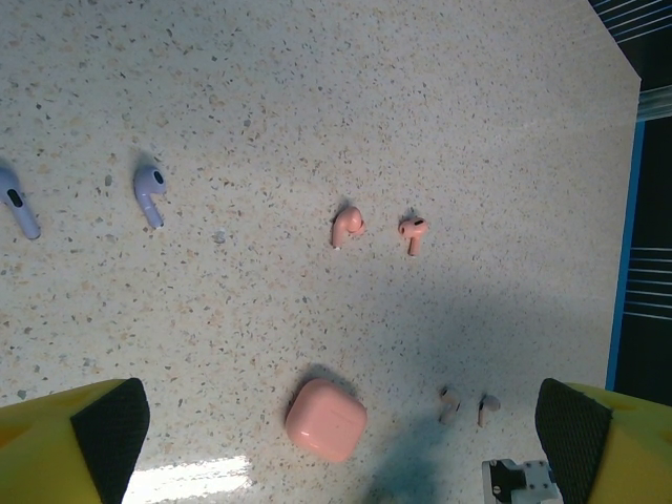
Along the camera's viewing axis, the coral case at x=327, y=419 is 265 mm out.
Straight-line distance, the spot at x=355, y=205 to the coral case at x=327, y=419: 149 mm.
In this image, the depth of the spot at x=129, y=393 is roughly 87 mm.
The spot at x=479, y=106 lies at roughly 391 mm from the camera.
